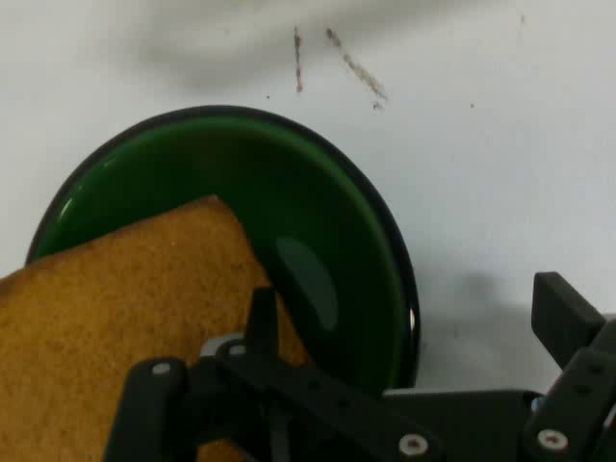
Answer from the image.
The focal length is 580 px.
[request] Which of the toast near (115, 319) or the green bowl near (319, 213) is the shorter distance from the camera? Reply in plain English.
[reply] Looks like the toast.
[request] Which of the point at (147, 21) or the point at (469, 369) is the shorter distance from the camera? Reply in plain English.
[reply] Looks like the point at (469, 369).
[request] Which of the point at (45, 92) or the point at (426, 319) is the shorter distance from the camera? Reply in plain English.
[reply] Looks like the point at (426, 319).
[request] i need the depth for the point at (486, 206)
[cm] Reply in plain English.
[reply] Depth: 21.5 cm.
